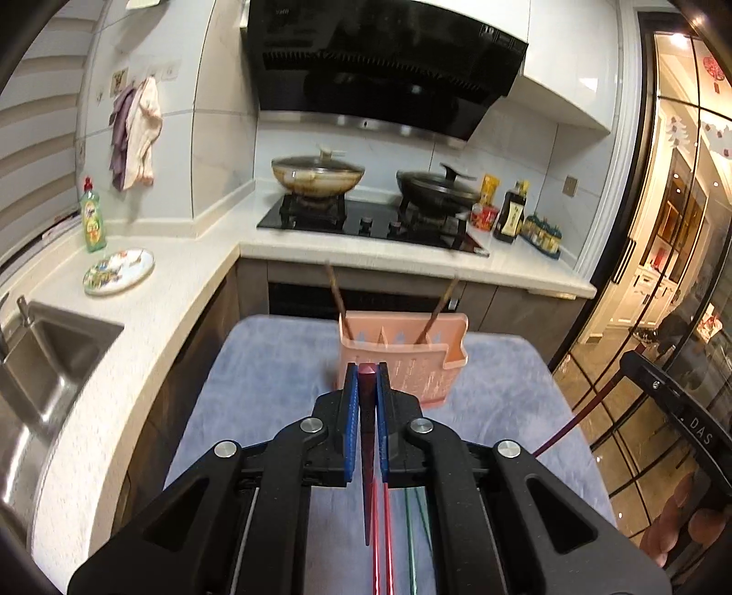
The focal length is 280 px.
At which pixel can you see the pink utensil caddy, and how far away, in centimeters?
[403,366], 36.1 centimeters

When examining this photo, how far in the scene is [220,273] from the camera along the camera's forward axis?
0.590m

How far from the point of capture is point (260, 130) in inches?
40.01

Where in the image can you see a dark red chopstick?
[367, 457]

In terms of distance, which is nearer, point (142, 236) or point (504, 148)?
point (142, 236)

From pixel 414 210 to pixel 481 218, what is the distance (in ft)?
1.091

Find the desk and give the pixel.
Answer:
(284, 366)

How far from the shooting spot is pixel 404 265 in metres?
0.770

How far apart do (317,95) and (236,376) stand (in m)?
1.014

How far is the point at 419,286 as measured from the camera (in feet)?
2.710

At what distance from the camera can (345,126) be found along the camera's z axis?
1.050 meters

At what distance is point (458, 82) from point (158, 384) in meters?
1.177

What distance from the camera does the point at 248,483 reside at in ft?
0.207

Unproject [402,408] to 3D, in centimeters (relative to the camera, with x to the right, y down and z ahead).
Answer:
(1.3, 4.0, 9.5)

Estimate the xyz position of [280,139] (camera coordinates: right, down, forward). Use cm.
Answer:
(-37.7, -68.8, 105.5)

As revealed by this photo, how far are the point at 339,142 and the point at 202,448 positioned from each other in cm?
118.6

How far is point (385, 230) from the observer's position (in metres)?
0.909

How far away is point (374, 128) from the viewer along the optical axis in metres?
1.018

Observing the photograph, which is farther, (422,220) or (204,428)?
(422,220)

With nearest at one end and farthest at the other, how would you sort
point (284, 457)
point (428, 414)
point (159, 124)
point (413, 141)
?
point (284, 457) → point (428, 414) → point (159, 124) → point (413, 141)
